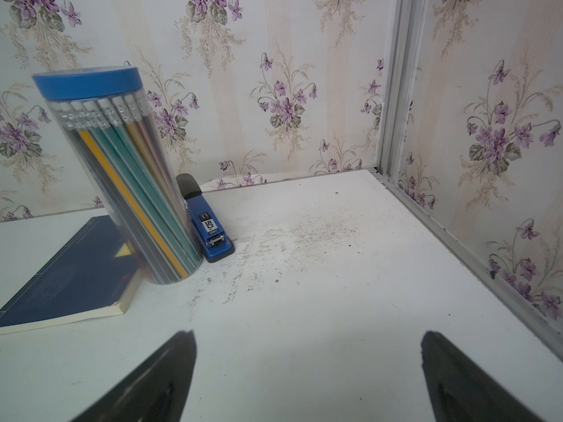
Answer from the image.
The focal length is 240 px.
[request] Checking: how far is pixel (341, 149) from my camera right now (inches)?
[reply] 20.2 in.
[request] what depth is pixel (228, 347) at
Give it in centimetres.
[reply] 22.2 cm.
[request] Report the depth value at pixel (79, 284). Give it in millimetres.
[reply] 294 mm.
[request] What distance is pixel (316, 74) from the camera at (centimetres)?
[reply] 43.5 cm.
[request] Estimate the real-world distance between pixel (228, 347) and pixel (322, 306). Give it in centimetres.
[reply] 9.7 cm.
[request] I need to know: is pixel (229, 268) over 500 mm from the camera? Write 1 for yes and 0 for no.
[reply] 0
